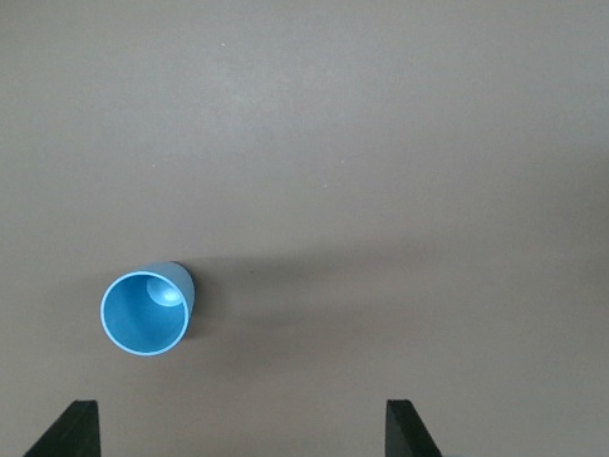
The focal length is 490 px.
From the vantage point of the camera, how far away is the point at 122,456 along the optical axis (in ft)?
1.859

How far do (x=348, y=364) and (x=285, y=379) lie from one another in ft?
0.246

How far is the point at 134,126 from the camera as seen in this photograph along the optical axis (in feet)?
1.680

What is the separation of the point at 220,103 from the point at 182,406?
0.350m

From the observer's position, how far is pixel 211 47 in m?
0.506

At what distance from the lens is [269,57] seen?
1.681 ft

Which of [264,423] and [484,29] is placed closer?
[484,29]

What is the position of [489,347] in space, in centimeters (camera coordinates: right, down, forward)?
(21.4, 13.8, 57.9)

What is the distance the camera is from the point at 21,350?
0.539 m

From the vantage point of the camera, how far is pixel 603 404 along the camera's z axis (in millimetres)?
601

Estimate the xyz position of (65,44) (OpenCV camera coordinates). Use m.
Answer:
(-0.251, -0.194, 0.494)

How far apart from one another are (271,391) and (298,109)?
32.2 centimetres

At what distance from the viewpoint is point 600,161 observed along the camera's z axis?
55.6 cm

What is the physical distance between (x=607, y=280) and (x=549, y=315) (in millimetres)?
77

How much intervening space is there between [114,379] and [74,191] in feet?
0.727

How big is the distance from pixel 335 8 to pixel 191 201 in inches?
10.08

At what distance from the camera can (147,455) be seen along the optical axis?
569mm

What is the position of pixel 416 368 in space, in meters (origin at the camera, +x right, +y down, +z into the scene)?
(0.130, 0.163, 0.577)

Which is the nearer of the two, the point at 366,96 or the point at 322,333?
the point at 366,96

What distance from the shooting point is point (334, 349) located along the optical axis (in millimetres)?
566

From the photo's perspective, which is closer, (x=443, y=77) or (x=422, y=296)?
(x=443, y=77)
